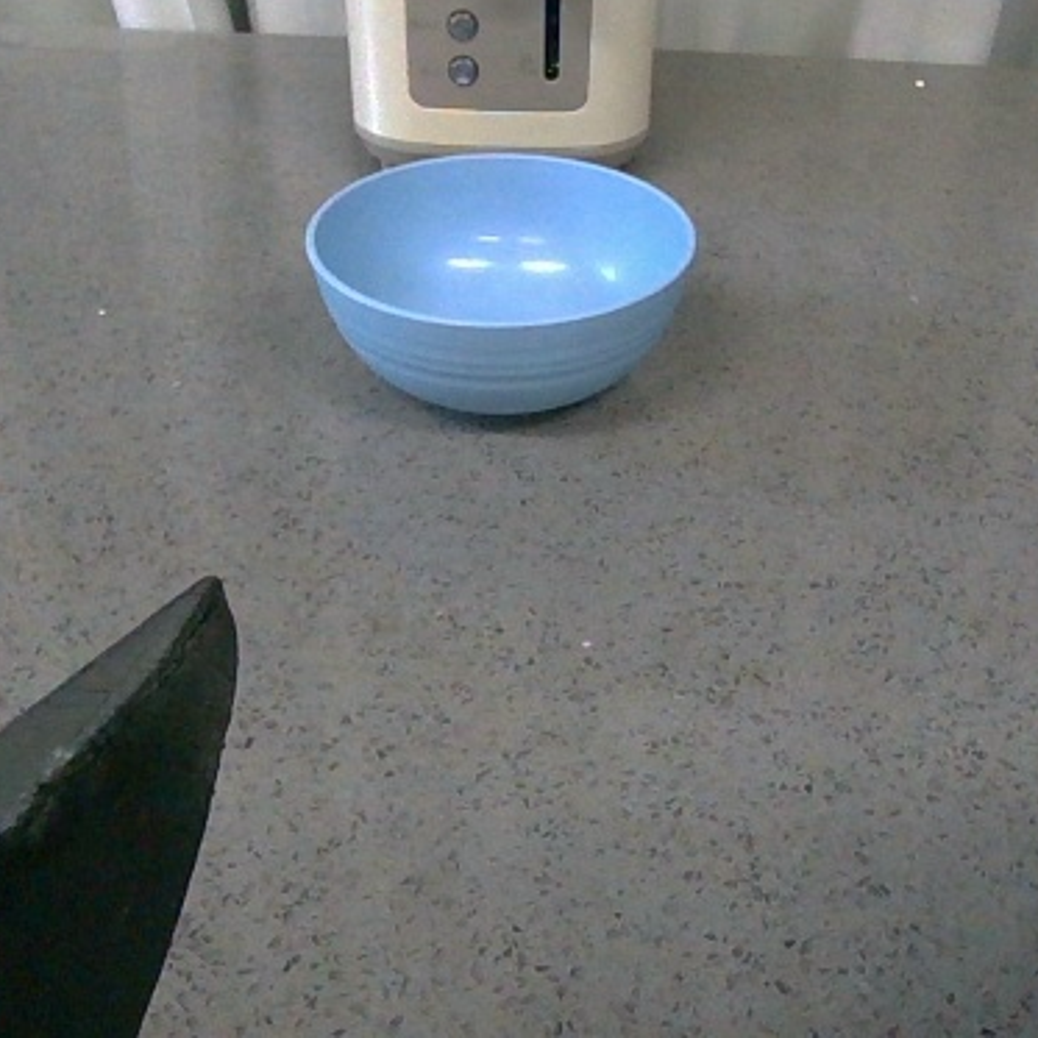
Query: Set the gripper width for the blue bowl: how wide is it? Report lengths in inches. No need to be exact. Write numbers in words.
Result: five inches
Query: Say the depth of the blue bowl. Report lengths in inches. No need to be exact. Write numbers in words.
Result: eighteen inches
